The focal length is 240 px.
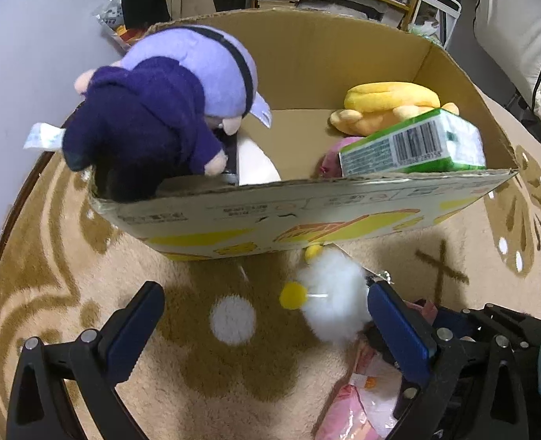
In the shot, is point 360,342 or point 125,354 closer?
point 125,354

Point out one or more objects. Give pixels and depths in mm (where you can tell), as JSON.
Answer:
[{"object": "purple plush doll", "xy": [160, 114], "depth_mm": 59}, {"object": "green pack", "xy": [414, 145], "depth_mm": 89}, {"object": "white fluffy toy", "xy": [332, 298]}, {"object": "yellow plush", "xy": [387, 106], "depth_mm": 151}, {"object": "cardboard box", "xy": [309, 208], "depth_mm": 94}, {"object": "purple wall", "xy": [15, 55]}]

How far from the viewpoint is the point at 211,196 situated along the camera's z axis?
71 millimetres

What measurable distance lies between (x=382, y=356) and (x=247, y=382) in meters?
0.092

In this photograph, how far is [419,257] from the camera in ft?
0.596

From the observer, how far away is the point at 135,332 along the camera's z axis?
7.3 cm

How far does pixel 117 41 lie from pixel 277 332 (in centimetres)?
129.2

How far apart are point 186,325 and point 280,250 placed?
8.7 cm

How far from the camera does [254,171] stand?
0.135m

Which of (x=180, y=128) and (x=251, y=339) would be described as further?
(x=251, y=339)

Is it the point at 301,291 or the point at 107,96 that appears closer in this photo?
the point at 107,96

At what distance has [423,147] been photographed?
8.4 cm

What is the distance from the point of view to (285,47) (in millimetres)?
154

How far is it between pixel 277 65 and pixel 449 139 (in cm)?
15.1

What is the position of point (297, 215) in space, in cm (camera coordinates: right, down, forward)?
(1.1, -0.2, 10.0)

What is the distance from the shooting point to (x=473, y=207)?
0.667ft

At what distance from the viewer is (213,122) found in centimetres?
9.1

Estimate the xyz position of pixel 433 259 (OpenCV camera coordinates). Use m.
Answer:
(0.149, 0.037, 0.181)
